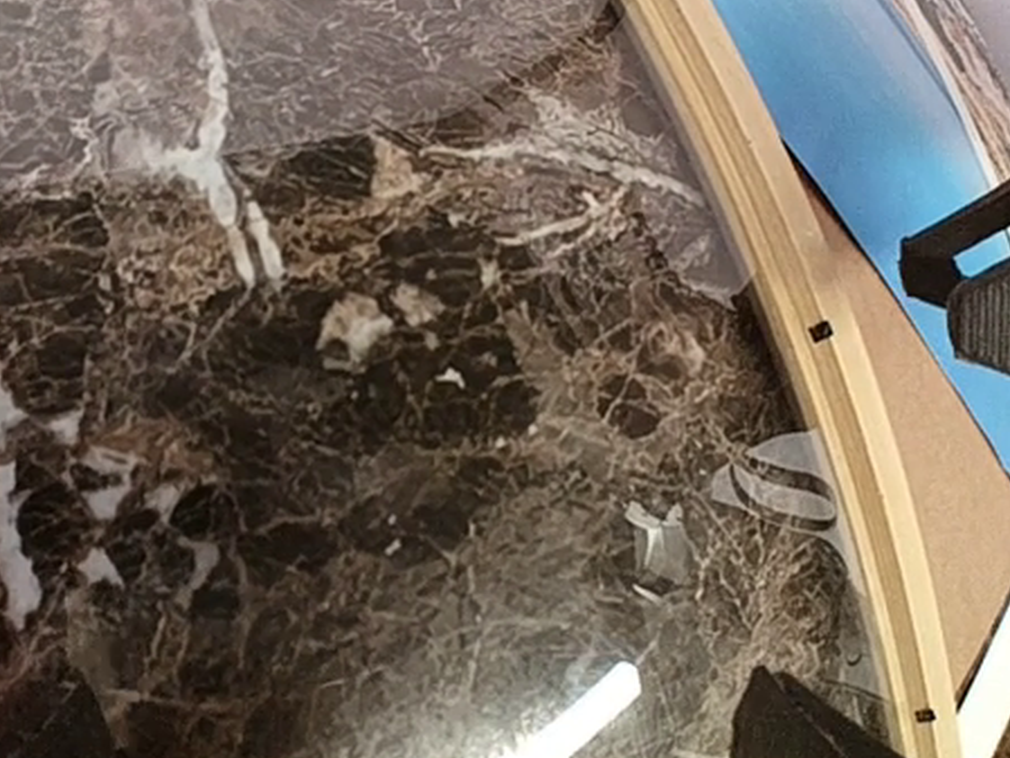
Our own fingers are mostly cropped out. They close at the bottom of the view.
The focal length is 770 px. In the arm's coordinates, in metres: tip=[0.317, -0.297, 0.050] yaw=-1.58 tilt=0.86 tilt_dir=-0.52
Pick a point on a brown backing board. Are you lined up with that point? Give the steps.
Brown backing board: pixel (977, 525)
Going straight down, the gripper lands at: (318, 696)
Gap right in the image ≈ 0.284 m
Gap up in the image ≈ 0.018 m
Image right, in the arm's axes = (cos(yaw), sin(yaw)) = (cos(-1.58), sin(-1.58)) = (-0.009, -1.000)
Image up, in the arm's axes = (-sin(yaw), cos(yaw)) = (1.000, -0.009)
Move = gap right × image right + gap up × image up = 0.284 × (-0.009, -1.000) + 0.018 × (1.000, -0.009) = (0.015, -0.284) m
New position = tip + move = (0.317, -0.297) + (0.015, -0.284) = (0.332, -0.581) m
Distance to move = √(0.015² + (-0.284)²) = 0.284 m
Lined up (within 0.02 m)? 0.284 ≥ 0.02, so no
